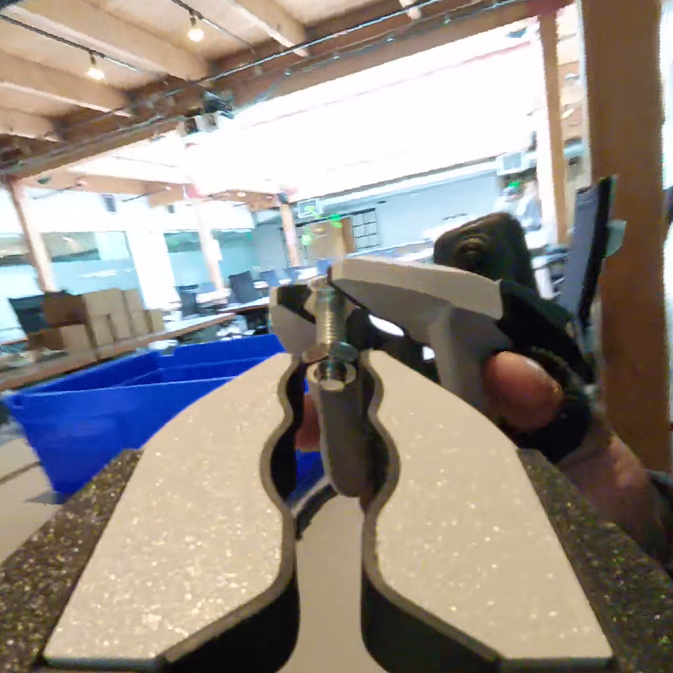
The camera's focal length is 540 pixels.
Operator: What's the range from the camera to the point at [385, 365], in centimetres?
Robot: 12.3 centimetres
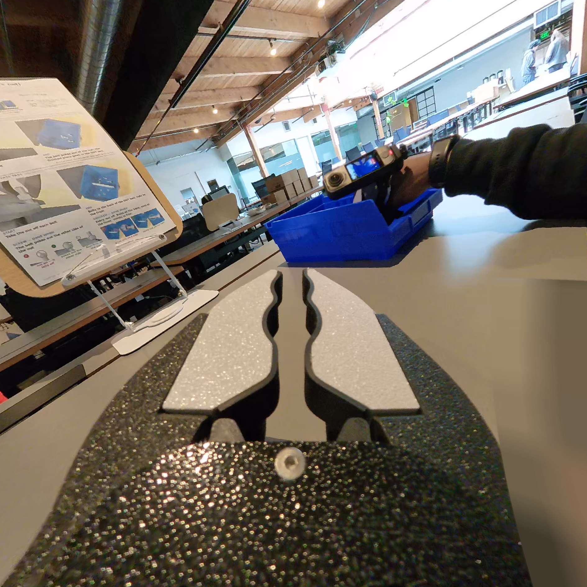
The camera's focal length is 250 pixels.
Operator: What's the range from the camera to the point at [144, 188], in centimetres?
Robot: 59.2 centimetres
